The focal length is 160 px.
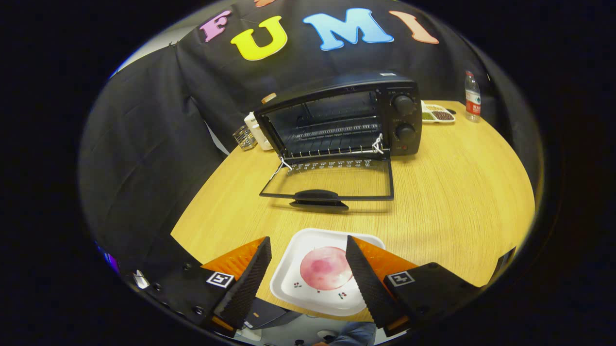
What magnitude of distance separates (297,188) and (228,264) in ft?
0.854

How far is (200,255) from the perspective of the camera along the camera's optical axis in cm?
26.6

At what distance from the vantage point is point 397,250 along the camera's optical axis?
0.174 m

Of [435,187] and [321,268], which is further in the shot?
[435,187]

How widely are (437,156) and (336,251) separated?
31.7 cm

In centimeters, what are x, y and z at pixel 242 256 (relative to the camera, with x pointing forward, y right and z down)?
(9.4, -5.0, 7.2)

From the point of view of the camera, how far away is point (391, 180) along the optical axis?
224mm

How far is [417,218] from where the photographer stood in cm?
19.8

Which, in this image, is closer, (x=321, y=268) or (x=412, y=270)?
(x=412, y=270)

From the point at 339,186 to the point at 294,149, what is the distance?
0.495 ft

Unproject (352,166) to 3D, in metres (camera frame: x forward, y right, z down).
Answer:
(0.324, 0.095, -0.015)

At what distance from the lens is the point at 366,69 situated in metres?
0.484

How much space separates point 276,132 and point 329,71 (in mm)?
468

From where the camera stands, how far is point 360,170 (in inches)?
12.26

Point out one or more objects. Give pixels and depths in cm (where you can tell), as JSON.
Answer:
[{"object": "open toaster oven", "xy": [343, 117]}, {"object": "table", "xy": [457, 201]}, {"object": "white plate", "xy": [292, 269], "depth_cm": 20.2}]

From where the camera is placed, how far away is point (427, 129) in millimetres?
336

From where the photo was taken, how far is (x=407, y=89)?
0.181 metres

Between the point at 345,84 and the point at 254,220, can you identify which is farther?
the point at 254,220
